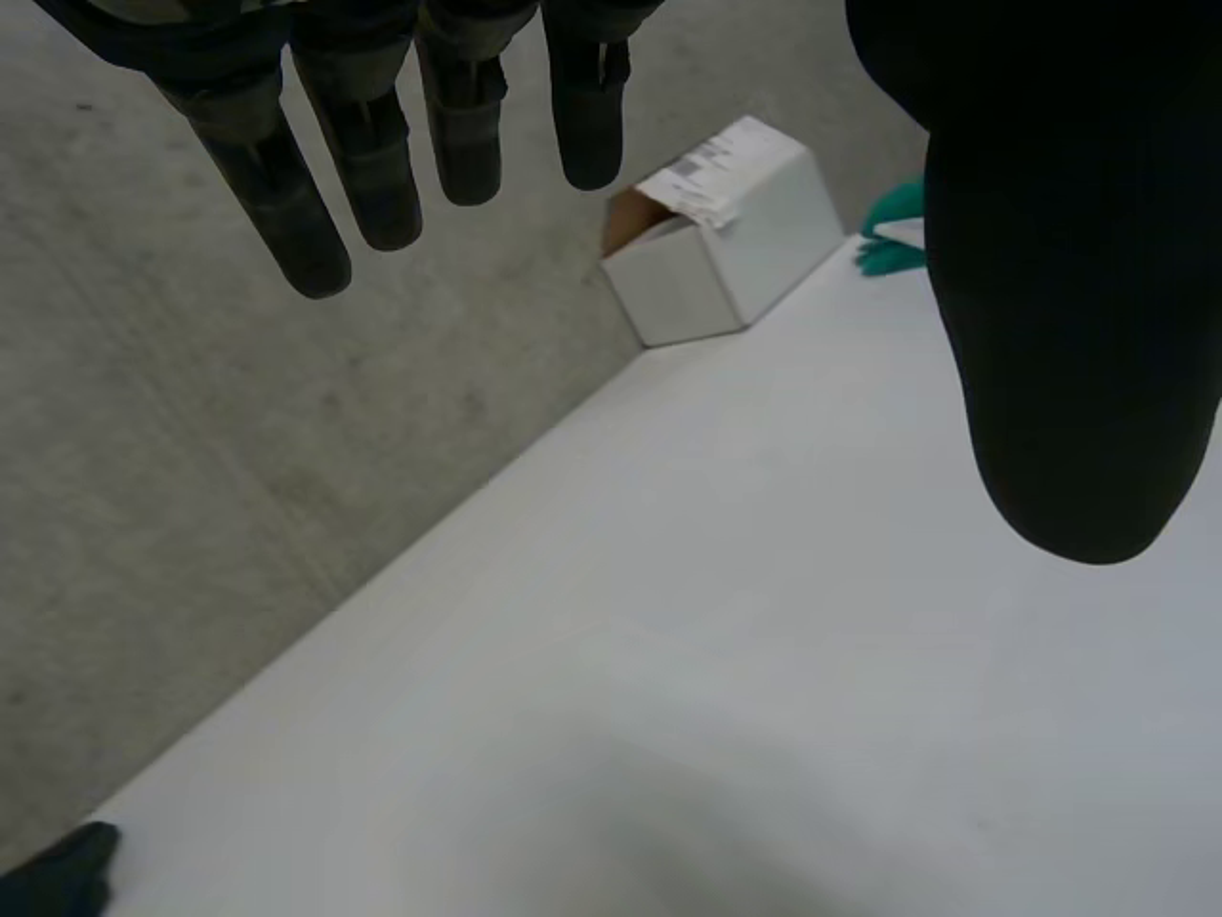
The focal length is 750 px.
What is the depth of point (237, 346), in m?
0.613
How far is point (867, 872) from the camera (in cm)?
22.1
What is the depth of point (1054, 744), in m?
0.225
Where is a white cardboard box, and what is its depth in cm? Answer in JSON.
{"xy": [722, 230], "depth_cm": 72.0}
